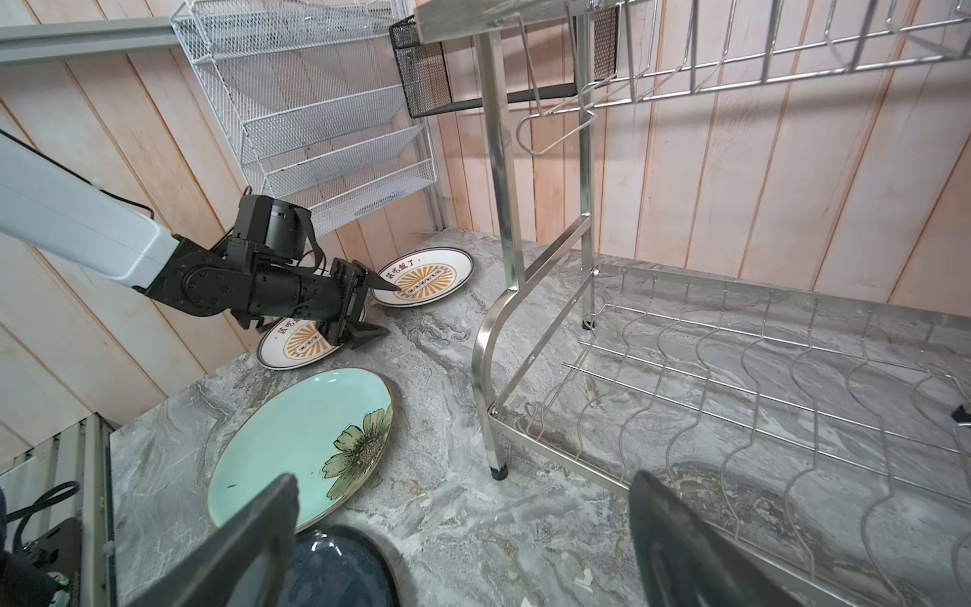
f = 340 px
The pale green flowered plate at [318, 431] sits 40 cm from the camera.
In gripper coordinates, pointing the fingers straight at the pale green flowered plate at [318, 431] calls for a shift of 16 cm left and 22 cm down.
